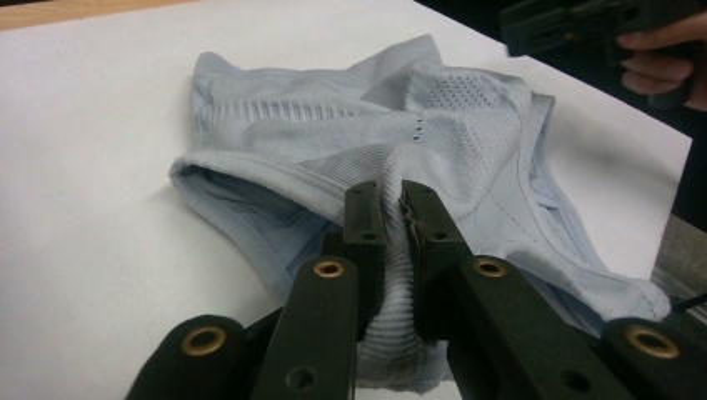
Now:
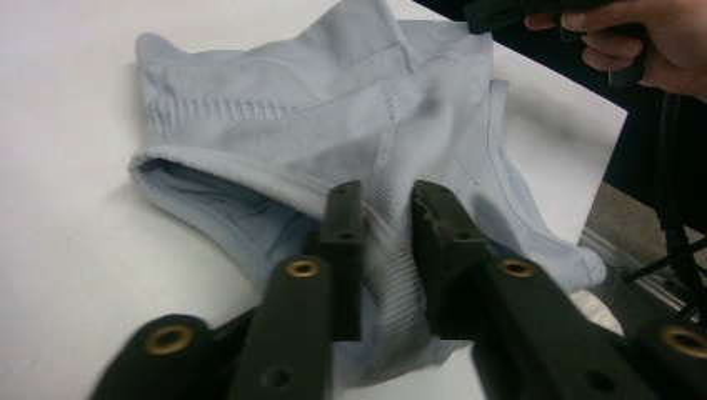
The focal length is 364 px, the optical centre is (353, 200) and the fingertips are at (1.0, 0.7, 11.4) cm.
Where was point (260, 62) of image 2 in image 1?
[308, 79]
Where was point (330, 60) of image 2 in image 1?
[373, 84]
